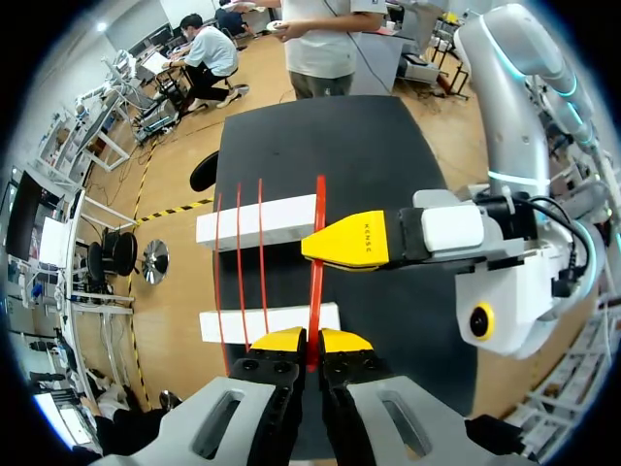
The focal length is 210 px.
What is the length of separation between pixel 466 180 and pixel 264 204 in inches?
69.37

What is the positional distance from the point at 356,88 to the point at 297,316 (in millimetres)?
1867

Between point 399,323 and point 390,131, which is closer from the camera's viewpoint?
point 399,323

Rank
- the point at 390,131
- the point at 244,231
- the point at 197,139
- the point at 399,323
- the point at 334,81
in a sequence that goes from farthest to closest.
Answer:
1. the point at 197,139
2. the point at 334,81
3. the point at 390,131
4. the point at 399,323
5. the point at 244,231

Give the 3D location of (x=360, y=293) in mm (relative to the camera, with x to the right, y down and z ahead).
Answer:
(105, 124, 459)

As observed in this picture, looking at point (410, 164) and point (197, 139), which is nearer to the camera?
point (410, 164)

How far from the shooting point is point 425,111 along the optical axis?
5.181 ft

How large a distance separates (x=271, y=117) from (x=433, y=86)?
7.854ft

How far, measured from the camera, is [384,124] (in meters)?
0.582

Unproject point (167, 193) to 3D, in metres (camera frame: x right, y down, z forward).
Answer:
(-1.352, -0.427, 1.493)

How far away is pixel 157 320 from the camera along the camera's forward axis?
1207 millimetres

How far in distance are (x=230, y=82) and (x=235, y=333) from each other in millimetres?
2837

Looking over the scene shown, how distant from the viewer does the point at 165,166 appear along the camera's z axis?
158.5 centimetres

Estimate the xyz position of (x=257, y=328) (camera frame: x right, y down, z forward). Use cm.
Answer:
(-10.7, 16.4, 34.7)

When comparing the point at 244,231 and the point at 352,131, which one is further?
the point at 352,131

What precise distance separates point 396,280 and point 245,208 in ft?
1.244

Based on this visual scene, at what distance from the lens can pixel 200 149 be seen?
1586 millimetres

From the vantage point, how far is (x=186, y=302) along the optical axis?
1239 millimetres

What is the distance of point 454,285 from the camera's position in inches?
17.44

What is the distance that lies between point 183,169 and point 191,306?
1.221m

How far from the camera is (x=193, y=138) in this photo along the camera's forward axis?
1.641 m

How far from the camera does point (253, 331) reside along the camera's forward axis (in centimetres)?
34.6

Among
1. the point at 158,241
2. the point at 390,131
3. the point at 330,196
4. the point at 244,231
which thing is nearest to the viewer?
the point at 244,231
